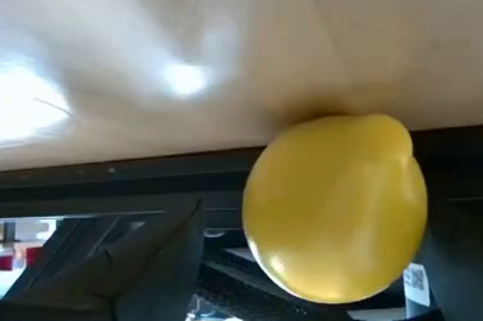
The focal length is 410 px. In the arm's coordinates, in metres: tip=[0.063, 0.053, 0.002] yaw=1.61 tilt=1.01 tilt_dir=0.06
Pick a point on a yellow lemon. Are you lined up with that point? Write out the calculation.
Yellow lemon: pixel (337, 222)
Where the gripper would land if lowered vertically: (304, 117)
Gap right in the picture: about 0.005 m
Gap up in the picture: about 0.015 m (as if seen from straight overhead; perspective puts the point's pixel below the landing spot)
Picture right, in the arm's axes = (cos(yaw), sin(yaw)) = (cos(1.61), sin(1.61)) = (-0.039, 0.999)
Picture up, in the arm's axes = (-sin(yaw), cos(yaw)) = (-0.999, -0.039)
Move = gap right * picture right + gap up * picture up = 0.005 * (-0.039, 0.999) + 0.015 * (-0.999, -0.039) = (-0.015, 0.004) m
Goal = tip + move = (0.063, 0.053) + (-0.015, 0.004) = (0.048, 0.057) m
Length of the move = sqrt((-0.015)^2 + 0.004^2) = 0.016 m
Lined up (within 0.02 m)? 0.016 < 0.02, so yes
